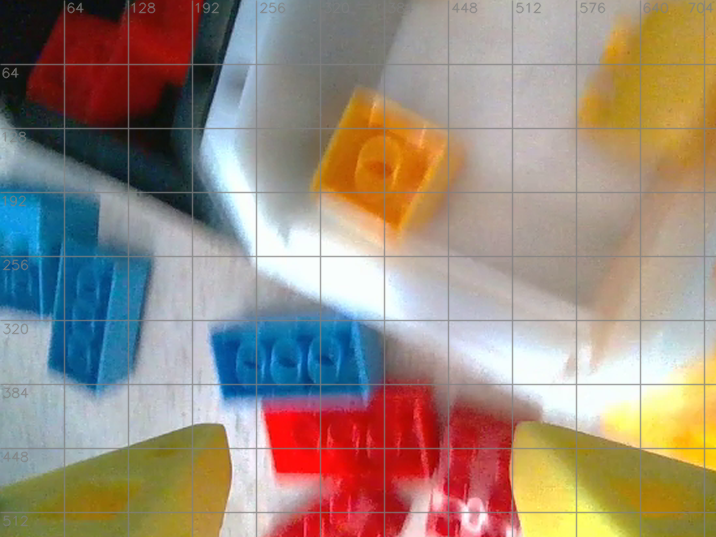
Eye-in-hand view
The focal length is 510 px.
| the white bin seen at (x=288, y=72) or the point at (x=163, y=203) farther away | point at (x=163, y=203) |
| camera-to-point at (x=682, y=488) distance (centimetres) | 7 |
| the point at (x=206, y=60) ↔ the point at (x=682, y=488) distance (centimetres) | 12 |
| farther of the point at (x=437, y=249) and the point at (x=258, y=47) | point at (x=437, y=249) |
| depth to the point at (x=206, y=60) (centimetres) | 12 |
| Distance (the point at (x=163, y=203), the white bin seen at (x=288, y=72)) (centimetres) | 8 |
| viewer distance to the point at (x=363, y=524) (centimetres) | 20 |
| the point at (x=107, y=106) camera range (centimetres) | 19 |
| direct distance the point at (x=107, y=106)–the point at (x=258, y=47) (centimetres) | 10 |
